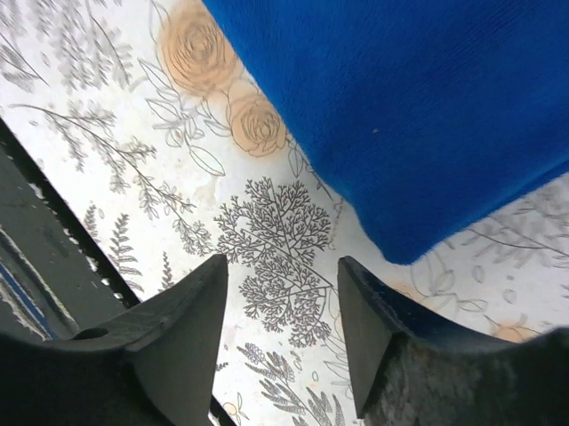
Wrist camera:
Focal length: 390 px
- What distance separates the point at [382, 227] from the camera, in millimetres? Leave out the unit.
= 157
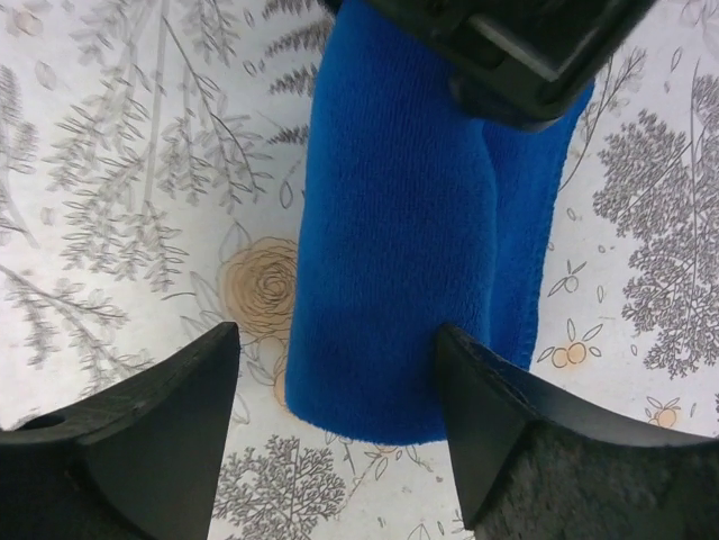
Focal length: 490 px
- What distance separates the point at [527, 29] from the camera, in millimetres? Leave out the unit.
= 82
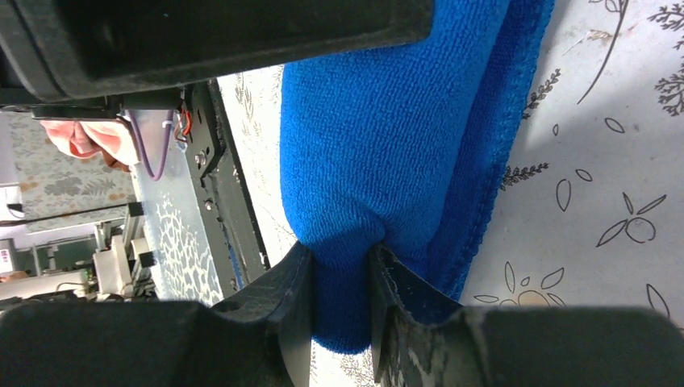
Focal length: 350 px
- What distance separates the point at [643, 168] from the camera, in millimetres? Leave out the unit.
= 91
